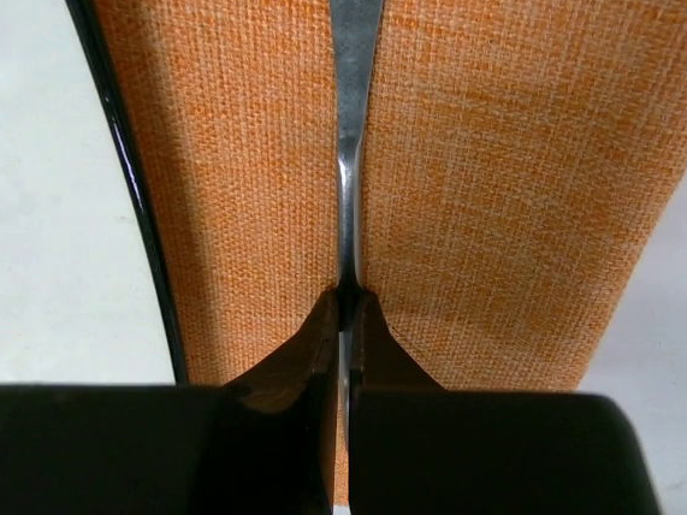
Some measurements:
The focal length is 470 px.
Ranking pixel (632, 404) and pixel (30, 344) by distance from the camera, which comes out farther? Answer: Pixel (632, 404) is deeper.
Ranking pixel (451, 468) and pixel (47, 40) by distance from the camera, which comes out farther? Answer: Pixel (47, 40) is deeper.
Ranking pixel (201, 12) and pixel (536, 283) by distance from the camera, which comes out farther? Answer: Pixel (536, 283) is deeper.
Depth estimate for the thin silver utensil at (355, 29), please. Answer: Roughly 99 millimetres.
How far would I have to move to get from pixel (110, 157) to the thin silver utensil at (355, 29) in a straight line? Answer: My estimate is 63 millimetres.
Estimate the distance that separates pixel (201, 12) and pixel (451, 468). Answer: The distance is about 102 millimetres.
